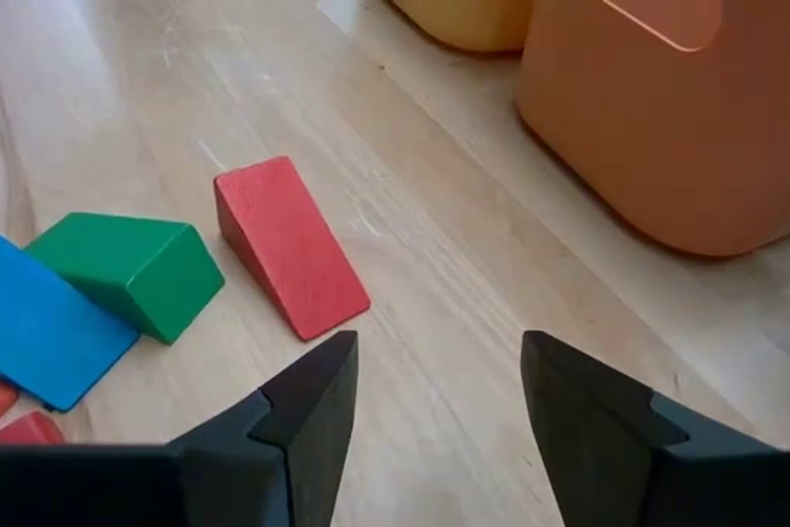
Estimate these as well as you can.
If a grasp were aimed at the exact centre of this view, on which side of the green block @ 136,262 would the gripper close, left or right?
right

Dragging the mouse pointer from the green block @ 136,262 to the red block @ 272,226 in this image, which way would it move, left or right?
right

